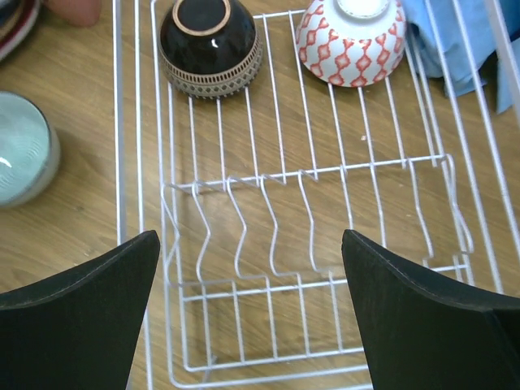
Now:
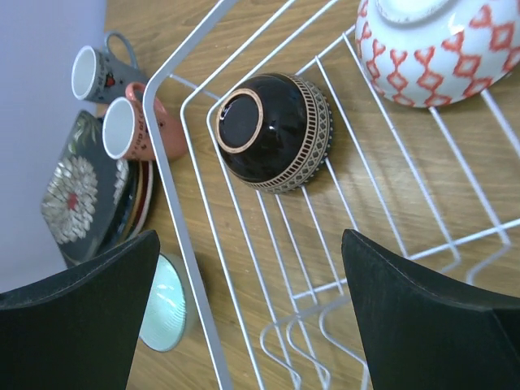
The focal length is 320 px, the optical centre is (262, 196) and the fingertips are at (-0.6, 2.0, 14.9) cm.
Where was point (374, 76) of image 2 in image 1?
[309, 43]
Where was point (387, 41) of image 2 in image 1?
[331, 22]
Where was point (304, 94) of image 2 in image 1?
[254, 29]
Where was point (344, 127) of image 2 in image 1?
[266, 76]
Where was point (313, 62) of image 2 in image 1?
[260, 17]
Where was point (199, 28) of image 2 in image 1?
out of view
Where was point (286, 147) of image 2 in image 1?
[220, 59]
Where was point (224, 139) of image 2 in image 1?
[180, 16]
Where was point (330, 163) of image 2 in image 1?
[248, 93]
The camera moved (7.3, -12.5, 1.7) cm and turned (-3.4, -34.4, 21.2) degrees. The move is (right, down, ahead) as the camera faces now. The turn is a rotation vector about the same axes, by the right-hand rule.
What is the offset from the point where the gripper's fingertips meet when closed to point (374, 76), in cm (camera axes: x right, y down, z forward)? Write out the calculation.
Match in image 1: (309, 43)
Lens distortion: small
Corrected for the turn = (309, 43) rotated by (3.4, 34.4, -21.2) degrees = (463, -77)
Parallax in y = -77 - 76 = -153 px
Pixels from centre = -77 - 196 = -273 px
Depth = (focal length × move down - pixels from centre × move ahead) / parallax = (320 × (-12.5) - (-273) × 1.7) / (-153) = (-4000 - (-464.1)) / (-153) = -3535.9 / (-153) = 23.1 cm
Right of the camera = (x - centre x) × depth / focal length = (374 - 262) × 23.1 / 320 = 8.1 cm
Down from the camera = (y - centre y) × depth / focal length = (76 - 196) × 23.1 / 320 = -8.7 cm
Offset = (right, down, depth) - fingertips = (8.1, -8.7, 23.1) - (-0.6, 2.0, 14.9) = (8.7, -10.7, 8.2) cm
Between the fingers? no
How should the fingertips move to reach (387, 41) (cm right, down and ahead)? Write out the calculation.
Match in image 1: (331, 22)
Lens distortion: small
Corrected for the turn = (331, 22) rotated by (3.4, 34.4, -21.2) degrees = (485, -126)
Parallax in y = -126 - 41 = -167 px
Pixels from centre = -126 - 196 = -322 px
Depth = (focal length × move down - pixels from centre × move ahead) / parallax = (320 × (-12.5) - (-322) × 1.7) / (-167) = (-4000 - (-547.4)) / (-167) = -3452.6 / (-167) = 20.7 cm
Right of the camera ≈ 8.2 cm
Down from the camera ≈ -10.2 cm
Offset = (right, down, depth) - fingertips = (8.2, -10.2, 20.7) - (-0.6, 2.0, 14.9) = (8.8, -12.2, 5.8) cm
Between the fingers? no
